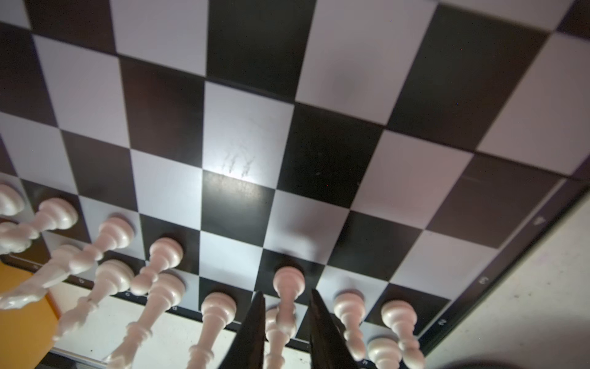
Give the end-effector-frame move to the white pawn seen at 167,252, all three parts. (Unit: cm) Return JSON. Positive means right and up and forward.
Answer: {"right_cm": -5.6, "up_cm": 1.3, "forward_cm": 1.6}
